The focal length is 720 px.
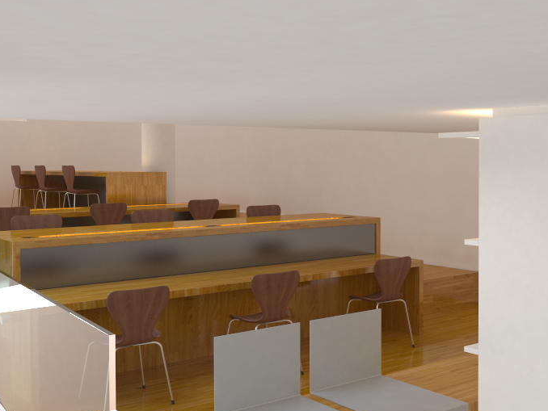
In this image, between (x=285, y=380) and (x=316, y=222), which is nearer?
(x=285, y=380)

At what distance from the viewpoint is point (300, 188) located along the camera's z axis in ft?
30.7

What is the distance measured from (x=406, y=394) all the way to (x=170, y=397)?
159 cm

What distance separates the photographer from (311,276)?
513 centimetres

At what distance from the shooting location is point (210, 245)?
17.2 feet

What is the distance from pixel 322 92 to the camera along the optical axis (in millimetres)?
1624

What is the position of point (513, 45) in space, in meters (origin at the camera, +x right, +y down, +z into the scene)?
(0.33, -0.22, 0.99)

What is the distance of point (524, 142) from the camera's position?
203 centimetres

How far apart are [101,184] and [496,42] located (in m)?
9.40

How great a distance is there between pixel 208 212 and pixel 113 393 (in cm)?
512

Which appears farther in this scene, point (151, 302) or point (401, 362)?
point (401, 362)

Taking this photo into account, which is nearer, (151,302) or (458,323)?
(151,302)

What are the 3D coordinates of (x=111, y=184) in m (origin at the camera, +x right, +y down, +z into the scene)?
(-1.85, -0.24, 8.12)

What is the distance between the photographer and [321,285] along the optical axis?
230 inches

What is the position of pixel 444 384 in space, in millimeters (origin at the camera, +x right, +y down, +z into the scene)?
(807, 850, 3461)

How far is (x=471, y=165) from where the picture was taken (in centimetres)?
721

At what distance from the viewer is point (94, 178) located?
10.1 meters

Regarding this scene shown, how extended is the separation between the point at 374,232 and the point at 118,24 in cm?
556

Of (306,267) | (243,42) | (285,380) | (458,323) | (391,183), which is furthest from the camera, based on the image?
(391,183)

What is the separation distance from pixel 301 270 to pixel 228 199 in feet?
18.1

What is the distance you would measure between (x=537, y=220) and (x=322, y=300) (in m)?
3.93

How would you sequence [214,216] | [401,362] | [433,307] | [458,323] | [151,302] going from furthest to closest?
[214,216] > [433,307] > [458,323] > [401,362] > [151,302]

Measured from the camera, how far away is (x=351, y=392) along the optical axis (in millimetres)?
3315
